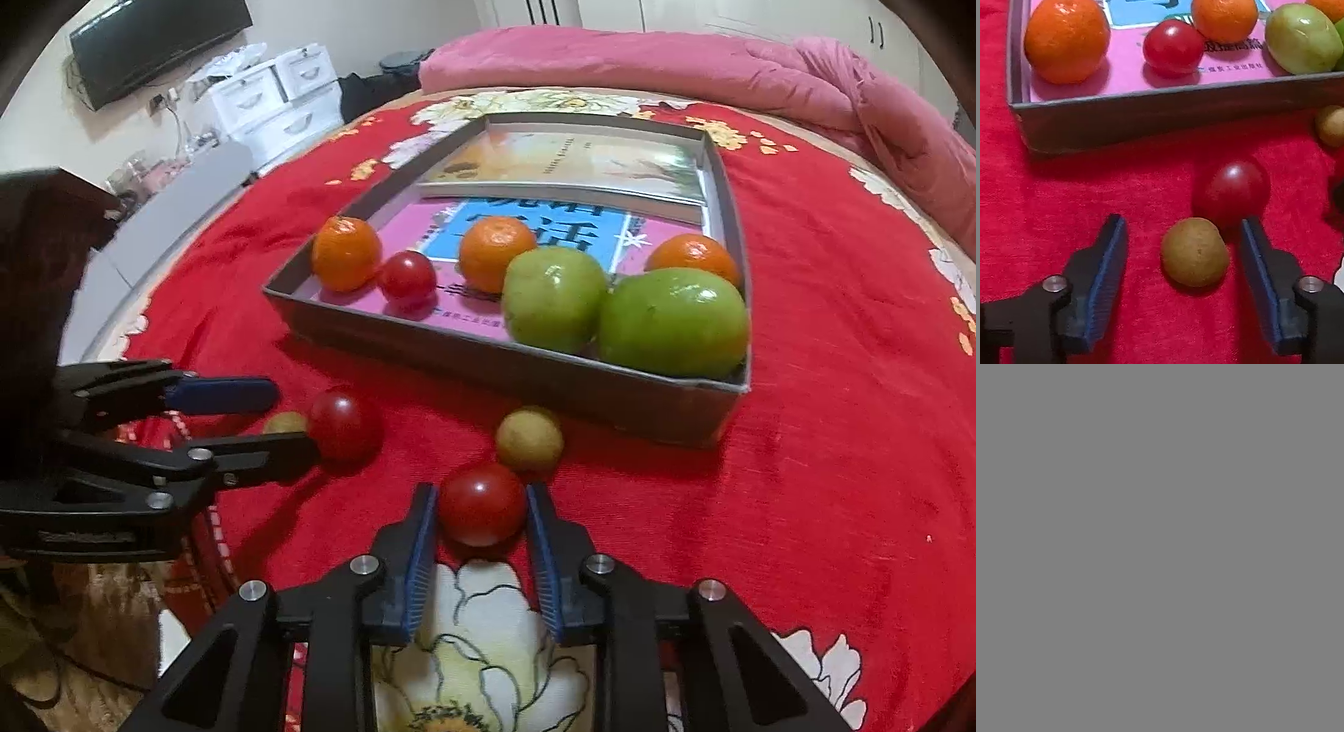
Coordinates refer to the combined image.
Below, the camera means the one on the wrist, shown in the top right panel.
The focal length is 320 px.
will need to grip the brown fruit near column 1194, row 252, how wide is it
0.026m
